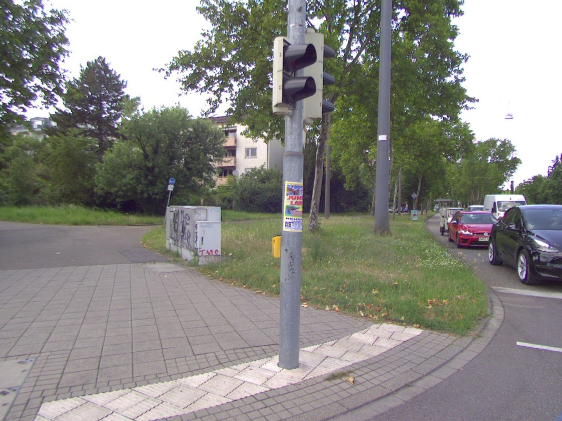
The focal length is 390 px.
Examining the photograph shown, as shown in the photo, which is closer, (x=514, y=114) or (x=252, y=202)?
(x=514, y=114)

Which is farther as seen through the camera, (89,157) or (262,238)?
(89,157)

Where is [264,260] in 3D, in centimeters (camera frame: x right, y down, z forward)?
(-41, 114, 920)

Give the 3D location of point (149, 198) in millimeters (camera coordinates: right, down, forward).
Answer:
(-10359, -900, 30295)

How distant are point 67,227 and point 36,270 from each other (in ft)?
42.3

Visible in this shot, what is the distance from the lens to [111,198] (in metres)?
31.4

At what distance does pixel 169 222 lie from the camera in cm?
1193

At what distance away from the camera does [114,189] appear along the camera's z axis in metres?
27.9

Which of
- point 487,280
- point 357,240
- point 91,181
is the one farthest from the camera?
point 91,181

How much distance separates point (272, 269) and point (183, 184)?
2344 centimetres

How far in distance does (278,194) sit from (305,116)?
39.8m

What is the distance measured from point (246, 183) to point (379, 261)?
31.9 m

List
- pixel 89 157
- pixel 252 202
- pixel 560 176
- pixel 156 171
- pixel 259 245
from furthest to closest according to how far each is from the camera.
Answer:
pixel 560 176 → pixel 252 202 → pixel 89 157 → pixel 156 171 → pixel 259 245

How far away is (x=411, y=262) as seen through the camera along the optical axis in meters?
8.46

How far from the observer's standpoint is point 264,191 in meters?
42.8

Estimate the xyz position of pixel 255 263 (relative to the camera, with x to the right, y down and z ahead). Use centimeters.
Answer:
(-58, 118, 891)

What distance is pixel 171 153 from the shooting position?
28.8 meters

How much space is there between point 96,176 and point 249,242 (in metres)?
24.3

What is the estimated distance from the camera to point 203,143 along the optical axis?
99.1 feet

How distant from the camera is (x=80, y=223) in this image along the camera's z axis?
22285 mm

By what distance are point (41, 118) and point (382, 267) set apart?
89.1m

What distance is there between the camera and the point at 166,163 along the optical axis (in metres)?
28.6

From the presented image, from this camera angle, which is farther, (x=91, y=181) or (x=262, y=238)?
(x=91, y=181)
